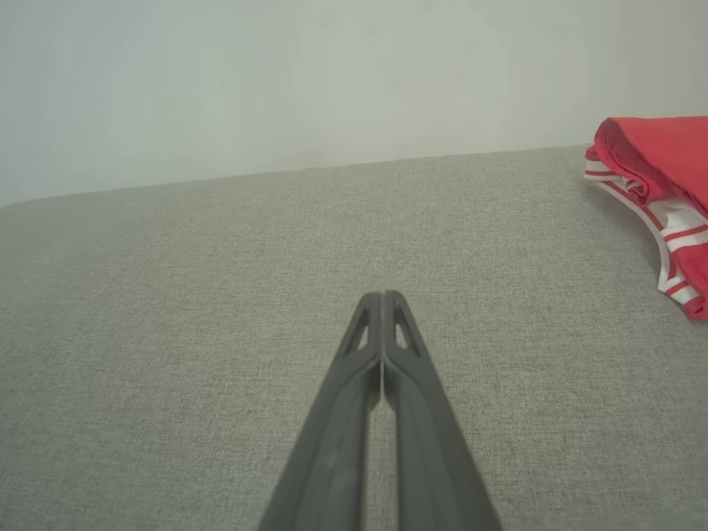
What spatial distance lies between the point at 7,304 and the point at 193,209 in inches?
6.50

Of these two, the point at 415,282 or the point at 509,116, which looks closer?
the point at 415,282

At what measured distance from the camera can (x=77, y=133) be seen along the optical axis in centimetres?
66.1

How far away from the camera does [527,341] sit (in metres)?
0.18

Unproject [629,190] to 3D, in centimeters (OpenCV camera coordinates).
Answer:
(18.8, -5.2, 22.8)

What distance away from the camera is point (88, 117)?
0.64 m

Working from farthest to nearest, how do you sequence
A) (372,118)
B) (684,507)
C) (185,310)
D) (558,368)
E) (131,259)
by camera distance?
(372,118), (131,259), (185,310), (558,368), (684,507)

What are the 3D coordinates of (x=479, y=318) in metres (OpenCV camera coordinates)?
(0.072, 0.031, 0.199)

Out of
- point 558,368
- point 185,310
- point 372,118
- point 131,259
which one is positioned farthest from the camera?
point 372,118

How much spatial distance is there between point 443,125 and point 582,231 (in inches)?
14.25

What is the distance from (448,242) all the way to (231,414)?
0.18 metres

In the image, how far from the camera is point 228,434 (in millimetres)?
178

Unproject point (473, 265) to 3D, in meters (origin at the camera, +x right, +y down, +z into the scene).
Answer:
(0.080, 0.000, 0.234)

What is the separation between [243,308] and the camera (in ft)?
0.79

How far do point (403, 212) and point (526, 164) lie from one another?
0.495 ft

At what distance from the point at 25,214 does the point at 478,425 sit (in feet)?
1.95

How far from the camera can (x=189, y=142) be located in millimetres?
636

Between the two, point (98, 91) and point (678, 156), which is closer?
point (678, 156)

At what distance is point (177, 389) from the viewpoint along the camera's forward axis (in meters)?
0.20

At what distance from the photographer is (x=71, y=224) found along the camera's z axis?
0.41 m

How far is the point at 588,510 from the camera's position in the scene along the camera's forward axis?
122 millimetres

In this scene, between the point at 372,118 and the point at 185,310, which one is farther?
the point at 372,118

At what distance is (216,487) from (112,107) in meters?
0.67
